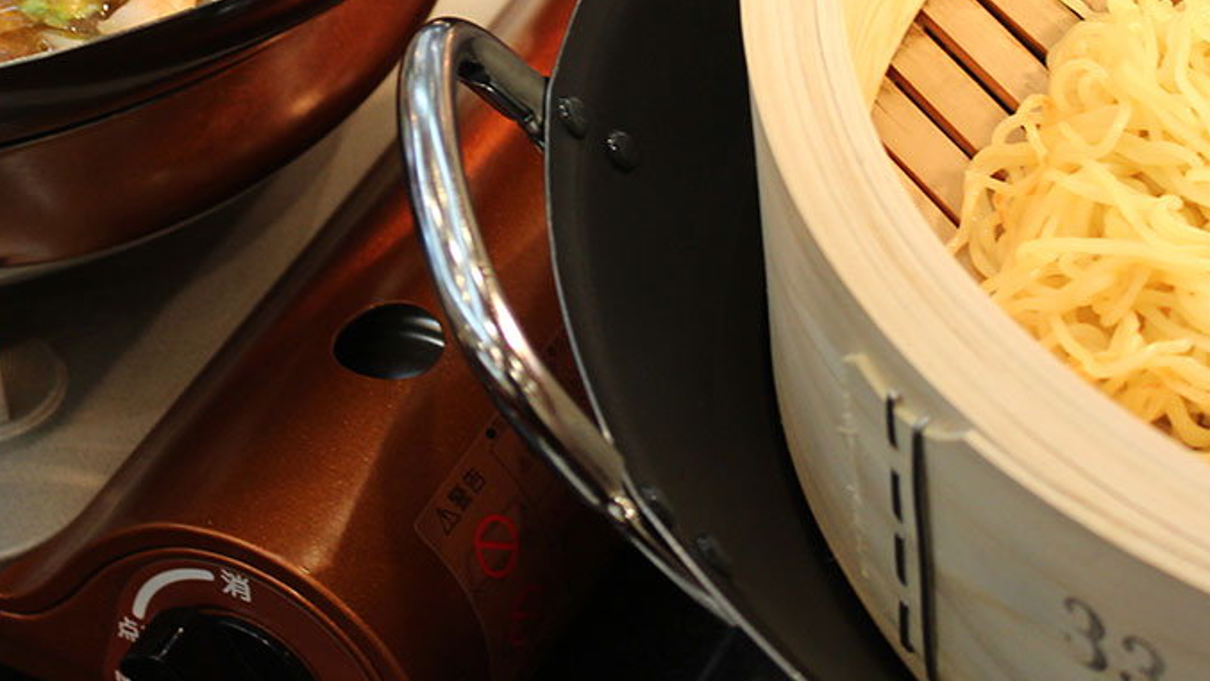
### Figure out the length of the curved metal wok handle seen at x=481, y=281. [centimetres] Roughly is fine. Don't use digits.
eleven centimetres

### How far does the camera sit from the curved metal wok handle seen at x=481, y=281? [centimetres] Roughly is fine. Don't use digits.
forty-eight centimetres

